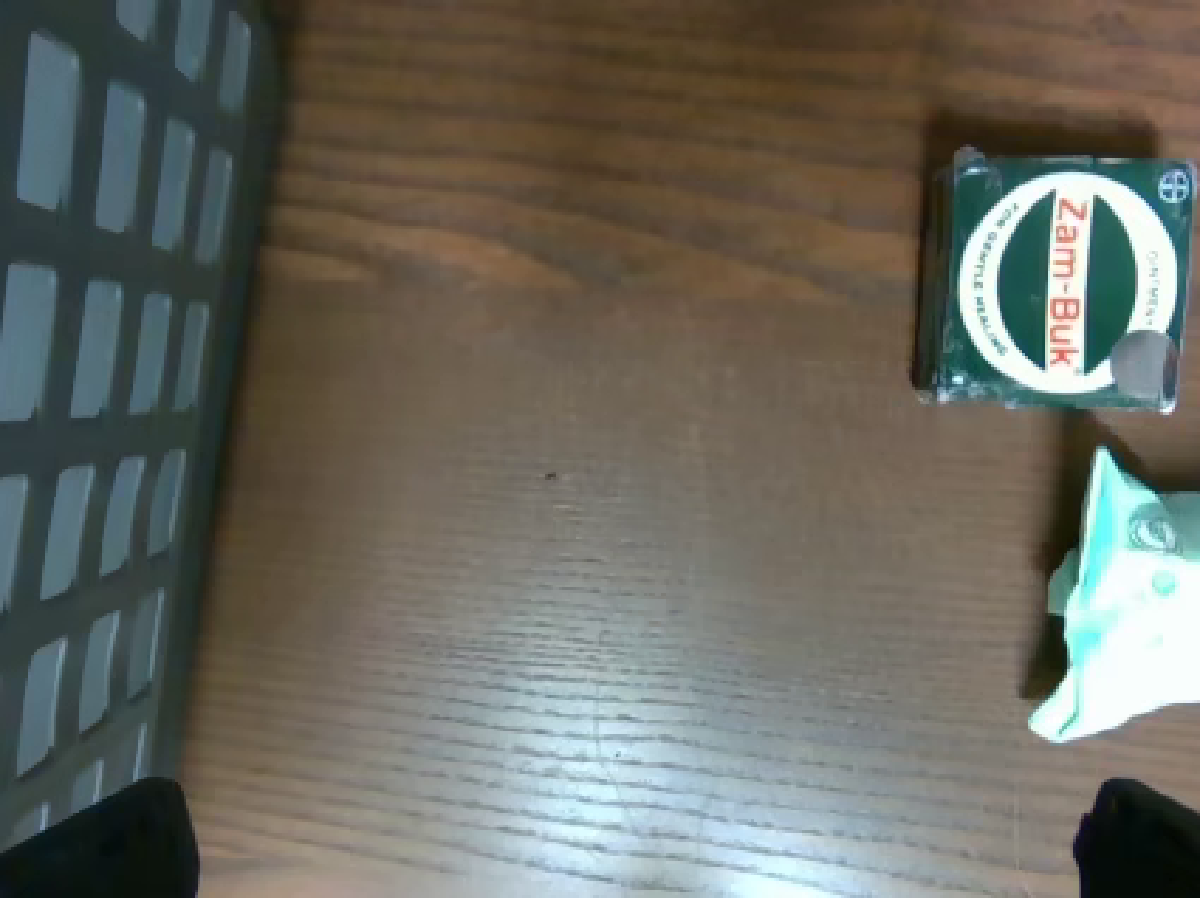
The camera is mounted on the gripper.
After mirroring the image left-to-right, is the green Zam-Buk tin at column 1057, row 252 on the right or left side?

left

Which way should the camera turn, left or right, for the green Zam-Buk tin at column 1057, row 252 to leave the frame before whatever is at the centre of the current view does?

left

